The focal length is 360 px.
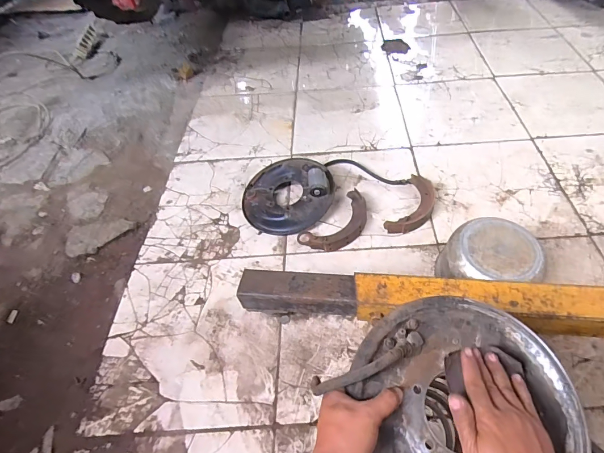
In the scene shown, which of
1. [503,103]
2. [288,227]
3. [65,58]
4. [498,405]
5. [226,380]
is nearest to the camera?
[498,405]

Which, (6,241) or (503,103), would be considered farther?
(503,103)

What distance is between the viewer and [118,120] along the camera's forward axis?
1.441 m

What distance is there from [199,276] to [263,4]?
1.563 metres

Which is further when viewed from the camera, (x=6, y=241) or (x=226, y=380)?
(x=6, y=241)

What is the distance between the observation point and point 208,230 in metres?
1.044

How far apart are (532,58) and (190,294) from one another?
156.6 cm

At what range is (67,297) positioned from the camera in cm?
95.0

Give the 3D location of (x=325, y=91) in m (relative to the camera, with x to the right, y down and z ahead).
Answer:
(0.099, -0.536, 1.405)

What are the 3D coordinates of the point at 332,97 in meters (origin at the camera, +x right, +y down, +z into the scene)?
(0.123, -0.496, 1.366)

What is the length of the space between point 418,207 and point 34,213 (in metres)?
1.108

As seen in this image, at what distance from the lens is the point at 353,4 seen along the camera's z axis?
190.1 cm

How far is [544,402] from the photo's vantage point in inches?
15.79

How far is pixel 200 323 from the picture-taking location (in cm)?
86.2

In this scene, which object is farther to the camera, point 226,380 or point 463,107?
point 463,107

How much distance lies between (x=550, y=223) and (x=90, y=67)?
190.5 centimetres

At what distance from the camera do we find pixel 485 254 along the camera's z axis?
728mm

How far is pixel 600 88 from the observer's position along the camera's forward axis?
1218 mm

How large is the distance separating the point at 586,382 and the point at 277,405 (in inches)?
24.54

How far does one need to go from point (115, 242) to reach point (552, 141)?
1.372 m

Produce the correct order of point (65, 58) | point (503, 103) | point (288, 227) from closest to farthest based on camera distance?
point (288, 227) < point (503, 103) < point (65, 58)

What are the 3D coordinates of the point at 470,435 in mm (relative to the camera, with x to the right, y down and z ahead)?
(178, 220, 357)

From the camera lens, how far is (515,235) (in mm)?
744
